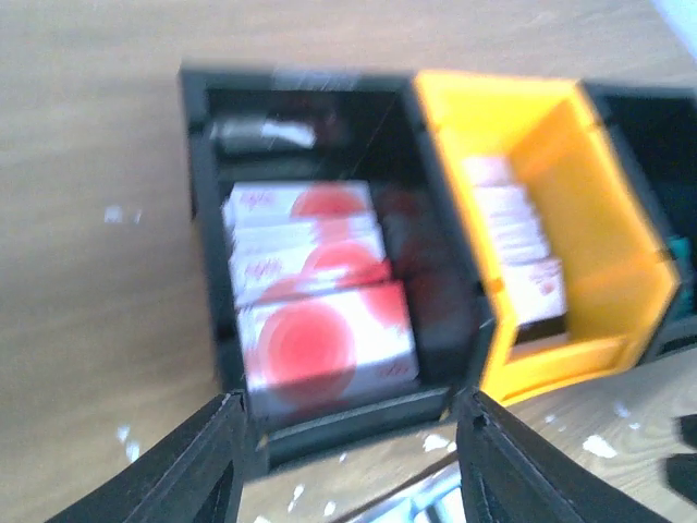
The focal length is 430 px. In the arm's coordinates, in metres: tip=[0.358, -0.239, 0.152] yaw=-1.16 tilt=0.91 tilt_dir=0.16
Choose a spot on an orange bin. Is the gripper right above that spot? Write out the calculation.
Orange bin: at (540, 124)
Going straight down, the gripper lands at: (285, 438)
Error right in the image ≈ 0.160 m
Error up in the image ≈ 0.194 m
Image right, in the arm's axes = (cos(yaw), sin(yaw)) = (cos(-1.16), sin(-1.16)) = (0.399, -0.917)
Image up, in the arm's axes = (-sin(yaw), cos(yaw)) = (0.917, 0.399)
Move = error right × image right + error up × image up = 0.160 × (0.399, -0.917) + 0.194 × (0.917, 0.399) = (0.242, -0.069) m
Goal = tip + move = (0.358, -0.239) + (0.242, -0.069) = (0.600, -0.308) m
Length of the move = √(0.242² + (-0.069)²) = 0.252 m
Lined up (within 0.02 m)? 0.252 ≥ 0.02, so no
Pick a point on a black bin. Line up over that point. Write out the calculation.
Black bin: at (649, 120)
Going straight down, the gripper lands at: (285, 438)
Error right in the image ≈ 0.261 m
Error up in the image ≈ 0.220 m
Image right, in the arm's axes = (cos(yaw), sin(yaw)) = (cos(-1.16), sin(-1.16)) = (0.399, -0.917)
Image up, in the arm's axes = (-sin(yaw), cos(yaw)) = (0.917, 0.399)
Move = error right × image right + error up × image up = 0.261 × (0.399, -0.917) + 0.220 × (0.917, 0.399) = (0.306, -0.152) m
Goal = tip + move = (0.358, -0.239) + (0.306, -0.152) = (0.664, -0.391) m
Length of the move = √(0.306² + (-0.152)²) = 0.342 m
Lined up already (within 0.02 m)? 0.342 ≥ 0.02, so no
